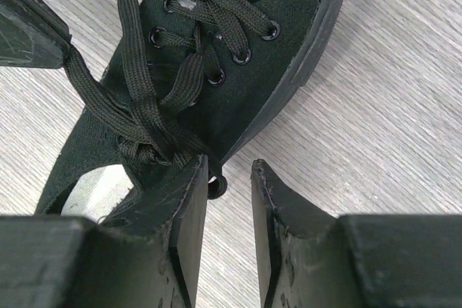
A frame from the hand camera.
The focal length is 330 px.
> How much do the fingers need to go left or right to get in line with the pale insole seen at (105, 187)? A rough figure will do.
The sideways correction needed to align the end effector with the pale insole seen at (105, 187) is 6 centimetres to the left.
